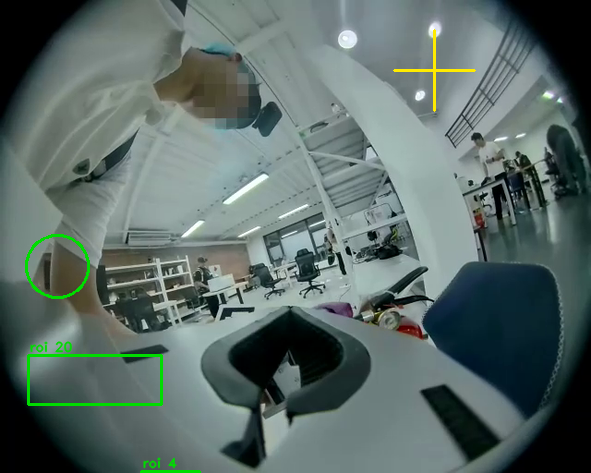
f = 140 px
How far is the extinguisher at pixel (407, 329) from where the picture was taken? 0.15 m
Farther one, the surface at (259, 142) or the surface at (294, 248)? the surface at (294, 248)
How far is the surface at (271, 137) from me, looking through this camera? 1.90 m
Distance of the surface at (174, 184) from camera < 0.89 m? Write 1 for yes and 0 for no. 0
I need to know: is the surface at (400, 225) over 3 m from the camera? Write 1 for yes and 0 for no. 1
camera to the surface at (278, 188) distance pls 3.63 m
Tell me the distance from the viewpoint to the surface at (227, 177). 2.52 m
